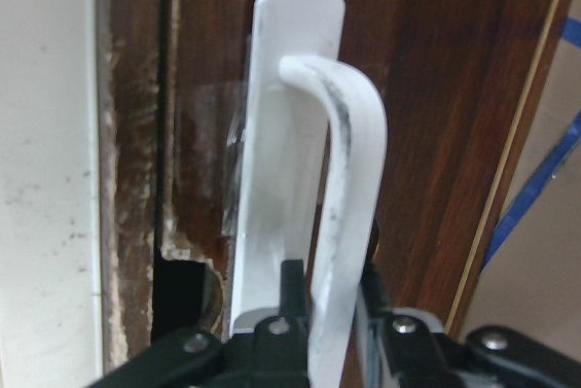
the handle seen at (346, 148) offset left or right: Right by 2 mm.
